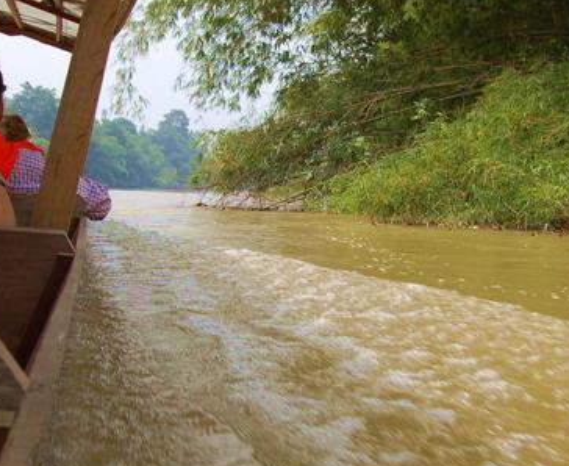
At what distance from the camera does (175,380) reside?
232cm

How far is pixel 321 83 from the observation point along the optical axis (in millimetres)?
10021

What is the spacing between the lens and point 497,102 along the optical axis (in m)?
7.85

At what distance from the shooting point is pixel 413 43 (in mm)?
9518

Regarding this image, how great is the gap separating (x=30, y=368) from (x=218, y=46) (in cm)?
894

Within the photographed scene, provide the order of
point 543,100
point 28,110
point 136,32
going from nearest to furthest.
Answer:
1. point 543,100
2. point 136,32
3. point 28,110

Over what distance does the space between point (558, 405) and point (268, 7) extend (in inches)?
312

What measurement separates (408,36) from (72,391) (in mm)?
8130

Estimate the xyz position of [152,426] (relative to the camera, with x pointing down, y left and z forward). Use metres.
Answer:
(0.49, 0.34, 1.95)

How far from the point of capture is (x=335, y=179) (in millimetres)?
8954

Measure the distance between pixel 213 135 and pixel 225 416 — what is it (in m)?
8.17

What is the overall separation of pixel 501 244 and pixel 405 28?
415cm

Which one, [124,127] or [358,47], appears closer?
[358,47]

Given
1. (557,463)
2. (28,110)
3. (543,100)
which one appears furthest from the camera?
(28,110)

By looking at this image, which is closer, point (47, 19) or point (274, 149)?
point (47, 19)

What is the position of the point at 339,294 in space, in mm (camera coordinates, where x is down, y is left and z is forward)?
(297, -263, 3742)

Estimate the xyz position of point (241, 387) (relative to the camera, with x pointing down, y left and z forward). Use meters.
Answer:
(0.45, 0.13, 2.27)

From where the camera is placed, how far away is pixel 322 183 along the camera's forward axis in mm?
9485

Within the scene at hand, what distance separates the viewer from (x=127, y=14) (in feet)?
12.4

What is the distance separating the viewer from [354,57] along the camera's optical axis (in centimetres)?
1009

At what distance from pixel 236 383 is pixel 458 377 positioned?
27.2 inches

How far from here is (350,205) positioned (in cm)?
835
